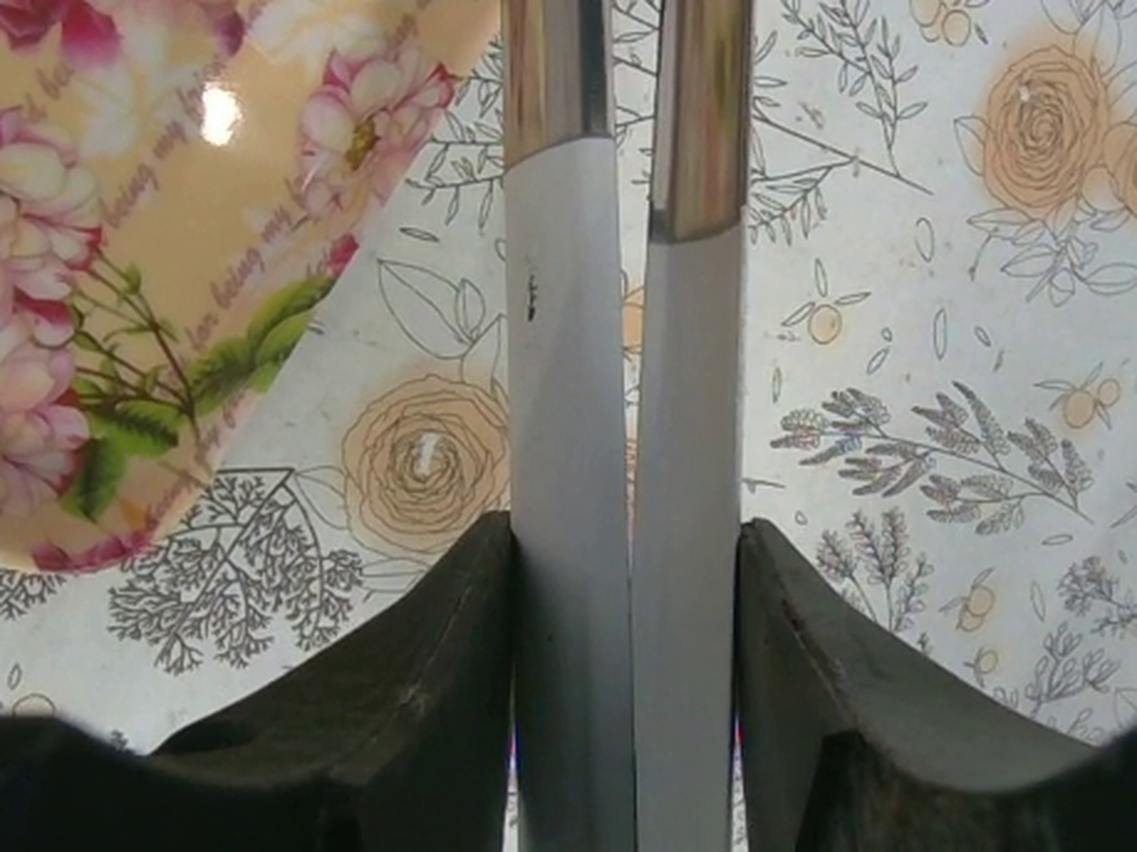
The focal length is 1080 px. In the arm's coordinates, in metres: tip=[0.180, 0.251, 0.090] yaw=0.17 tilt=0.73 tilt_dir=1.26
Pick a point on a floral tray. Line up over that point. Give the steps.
Floral tray: at (23, 60)
Where the gripper would land: (628, 544)
Error right in the image ≈ -0.076 m
Error up in the image ≈ 0.069 m
Image right, in the arm's axes = (cos(yaw), sin(yaw)) = (cos(0.17), sin(0.17)) = (0.986, 0.169)
Image up, in the arm's axes = (-sin(yaw), cos(yaw)) = (-0.169, 0.986)
Move = error right × image right + error up × image up = -0.076 × (0.986, 0.169) + 0.069 × (-0.169, 0.986) = (-0.087, 0.055) m
New position = tip + move = (0.180, 0.251) + (-0.087, 0.055) = (0.093, 0.306) m
Distance to move = √((-0.087)² + 0.055²) = 0.103 m
Lined up before the move (within 0.02 m)? 0.103 ≥ 0.02, so no
